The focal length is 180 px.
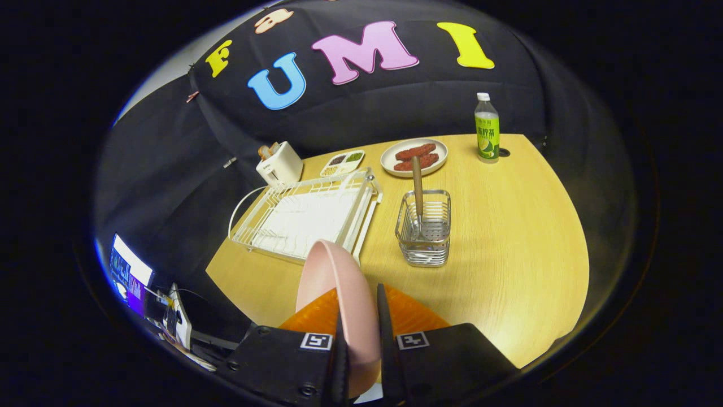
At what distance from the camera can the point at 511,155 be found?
36.1 cm

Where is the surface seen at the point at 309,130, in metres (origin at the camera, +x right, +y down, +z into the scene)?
(-0.257, -0.419, 0.741)

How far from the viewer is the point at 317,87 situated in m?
0.56

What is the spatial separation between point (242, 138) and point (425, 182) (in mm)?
1028

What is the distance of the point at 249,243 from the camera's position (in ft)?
1.74

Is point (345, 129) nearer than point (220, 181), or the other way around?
point (345, 129)

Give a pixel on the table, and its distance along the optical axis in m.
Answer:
(508, 271), 0.204 m

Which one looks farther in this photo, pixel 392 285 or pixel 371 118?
pixel 371 118

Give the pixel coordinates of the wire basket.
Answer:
[423, 234]

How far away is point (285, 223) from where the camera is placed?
525 millimetres

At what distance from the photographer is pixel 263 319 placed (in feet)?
0.95

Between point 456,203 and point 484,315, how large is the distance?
246 mm

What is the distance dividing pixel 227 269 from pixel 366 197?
558 mm

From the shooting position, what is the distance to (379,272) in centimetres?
29.9

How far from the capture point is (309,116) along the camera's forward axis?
2.223ft

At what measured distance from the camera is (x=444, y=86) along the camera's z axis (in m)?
0.46

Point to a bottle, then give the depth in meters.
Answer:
(486, 129), 0.311 meters

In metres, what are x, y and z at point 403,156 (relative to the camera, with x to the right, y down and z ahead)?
(0.108, -0.178, 0.502)

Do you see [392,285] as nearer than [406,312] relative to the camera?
No

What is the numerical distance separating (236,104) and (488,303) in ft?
4.16

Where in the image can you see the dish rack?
[307,215]

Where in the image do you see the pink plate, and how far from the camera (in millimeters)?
(356, 302), 96 millimeters

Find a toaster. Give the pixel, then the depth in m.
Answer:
[280,164], 0.598 m
